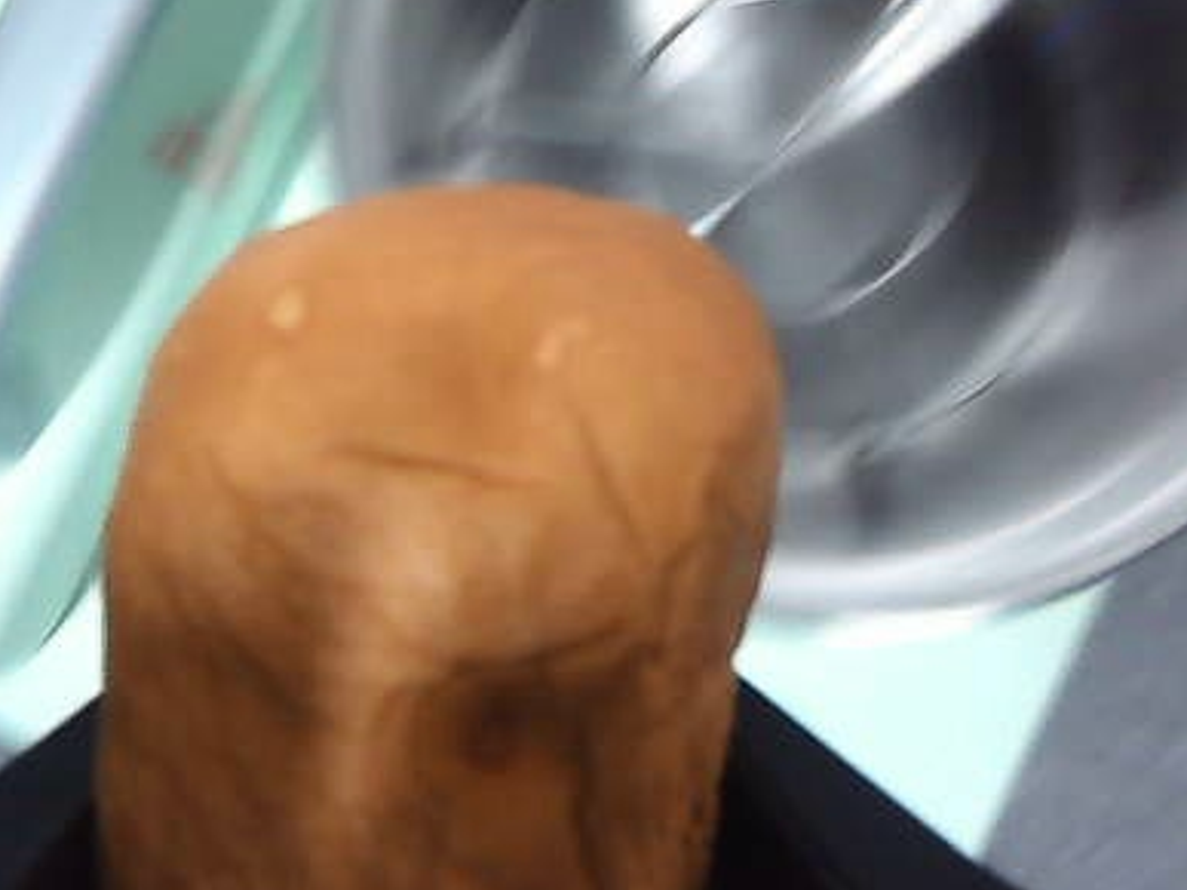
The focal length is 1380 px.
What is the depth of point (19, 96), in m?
0.217
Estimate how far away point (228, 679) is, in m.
0.085
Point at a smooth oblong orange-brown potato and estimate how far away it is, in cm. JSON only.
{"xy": [440, 517], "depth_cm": 8.0}
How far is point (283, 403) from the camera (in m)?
0.085
